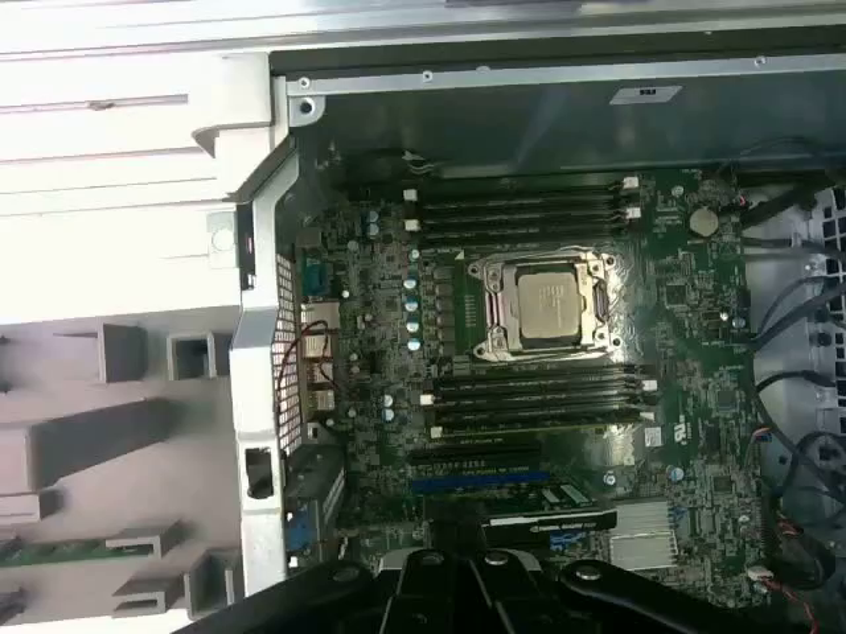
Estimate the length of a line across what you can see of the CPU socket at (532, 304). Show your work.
Actual size ≈ 8.4 cm
Edge pixels: (485, 308), (608, 300)
Size in the image = √((608 − 485)² + (308 − 300)²) = 123 px
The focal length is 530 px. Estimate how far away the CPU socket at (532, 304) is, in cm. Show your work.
Distance from the camera = focal length × actual size ÷ size in the image = 530 × 8.4 ÷ 123 = 36.2 cm
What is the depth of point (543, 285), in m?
0.353
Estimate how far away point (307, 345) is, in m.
0.327
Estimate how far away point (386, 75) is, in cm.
21.4
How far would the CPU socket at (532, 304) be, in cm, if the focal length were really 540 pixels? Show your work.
Distance from the camera = focal length × actual size ÷ size in the image = 540 × 8.4 ÷ 123 = 36.9 cm
